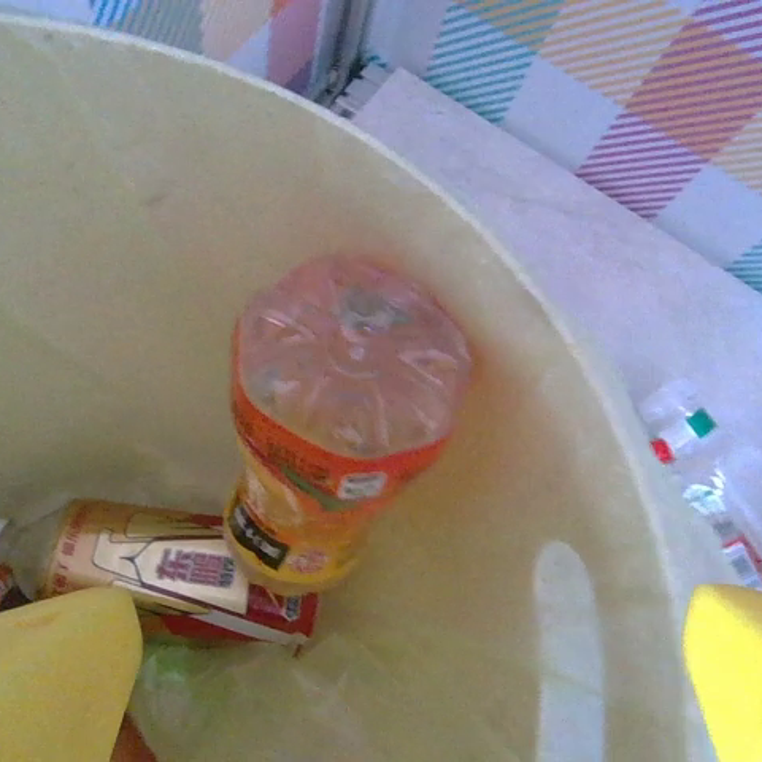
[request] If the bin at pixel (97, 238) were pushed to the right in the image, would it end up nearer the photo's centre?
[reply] yes
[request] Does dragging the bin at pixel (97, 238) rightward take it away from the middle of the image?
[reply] no
